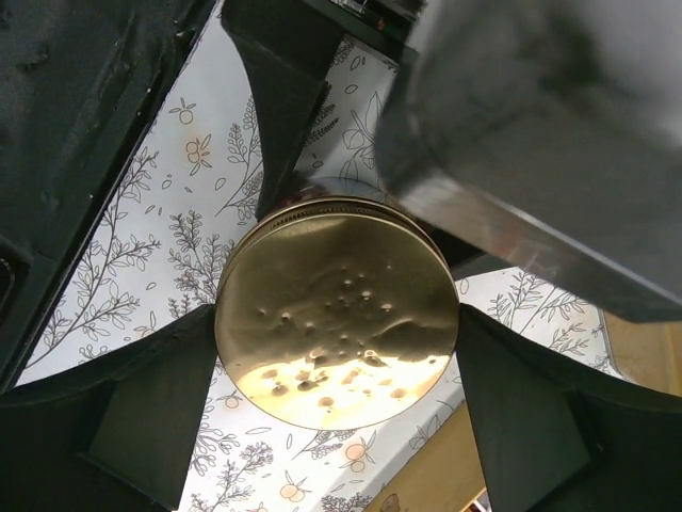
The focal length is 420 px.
Question: Width across the gold lid, please. Measure in mm. Roughly is fine. Digits only.
Answer: 78

Question: Checking: how far is the gold lid from my camera right now? Measure in mm. Roughly is fine. Digits only.
Answer: 134

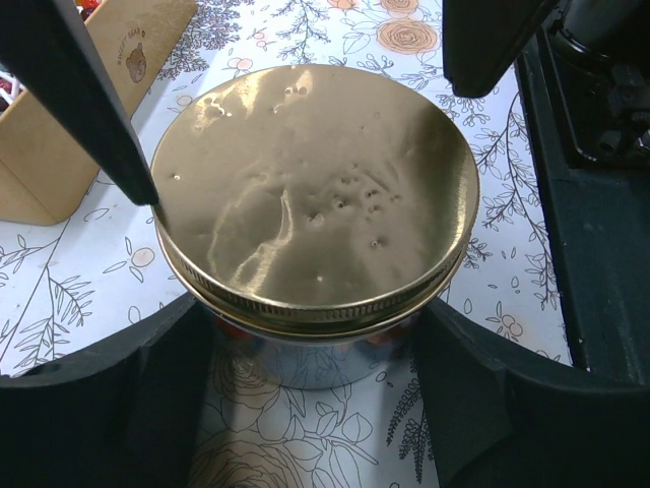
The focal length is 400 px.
Question: Width across the gold-lidded jar, please. Measure in mm. Roughly is fine. Digits only.
Answer: 75

Question: Checking: how far is the gold-lidded jar from my camera right now? Measure in mm. Roughly is fine. Digits only.
Answer: 95

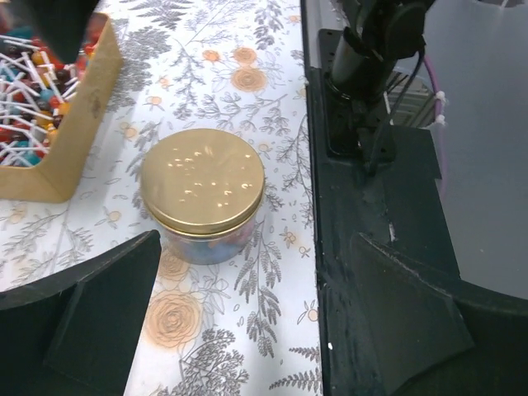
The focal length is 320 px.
Question: Width across the round jar, please. Measure in mm. Roughly is fine. Digits only.
Answer: 77

Question: Checking: how far is the round jar from my camera right now? Measure in mm. Roughly is fine. Digits only.
Answer: 214

